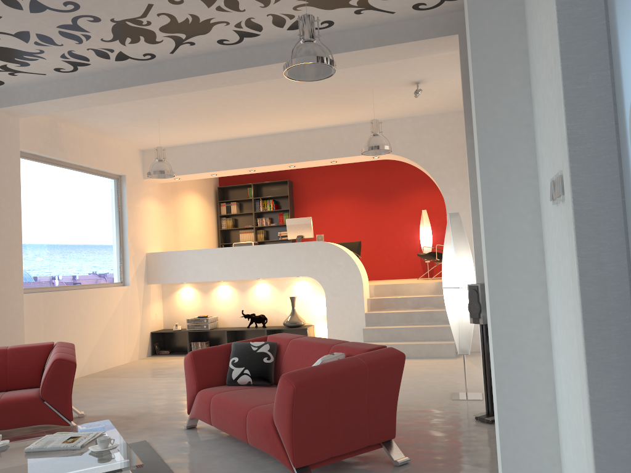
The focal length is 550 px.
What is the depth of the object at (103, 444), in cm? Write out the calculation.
Opposite edges: (88, 448), (115, 439)
Physical size ~ 16.9 cm
Apparent size = sqrt((115 - 88)**2 + (448 - 439)**2) = 28 px
Depth = focal length * physical size / apparent size = 550 * 16.9 / 28 = 332.0 cm
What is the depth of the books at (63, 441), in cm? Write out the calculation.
Opposite edges: (24, 451), (103, 433)
Physical size ~ 50.9 cm
Apparent size = sqrt((103 - 24)**2 + (451 - 433)**2) = 81 px
Depth = focal length * physical size / apparent size = 550 * 50.9 / 81 = 345.6 cm
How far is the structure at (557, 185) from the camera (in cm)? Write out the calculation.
Opposite edges: (557, 172), (557, 203)
Physical size ~ 8.8 cm
Apparent size = 203 - 172 = 31 px
Depth = focal length * physical size / apparent size = 550 * 8.8 / 31 = 156.1 cm
